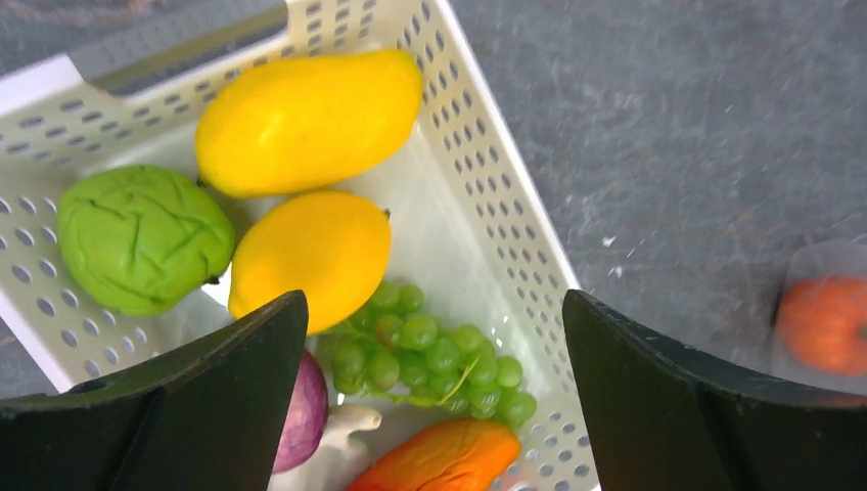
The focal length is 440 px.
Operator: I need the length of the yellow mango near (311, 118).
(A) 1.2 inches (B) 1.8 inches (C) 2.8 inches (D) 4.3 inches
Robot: (D) 4.3 inches
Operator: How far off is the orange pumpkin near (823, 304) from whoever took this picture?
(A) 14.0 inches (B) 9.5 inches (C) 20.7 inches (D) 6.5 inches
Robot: (A) 14.0 inches
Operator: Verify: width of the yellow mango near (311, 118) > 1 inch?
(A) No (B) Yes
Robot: (B) Yes
